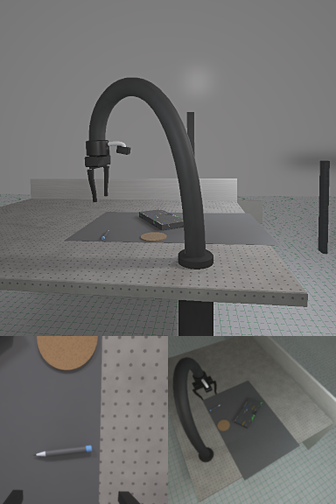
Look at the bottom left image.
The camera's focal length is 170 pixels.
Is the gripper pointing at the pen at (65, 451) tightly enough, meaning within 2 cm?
yep
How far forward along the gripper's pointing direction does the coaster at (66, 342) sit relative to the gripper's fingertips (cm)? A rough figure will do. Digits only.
13
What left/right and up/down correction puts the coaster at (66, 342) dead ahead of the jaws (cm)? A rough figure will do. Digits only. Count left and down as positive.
+0, -17
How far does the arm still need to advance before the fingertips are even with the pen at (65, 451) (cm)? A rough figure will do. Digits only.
12
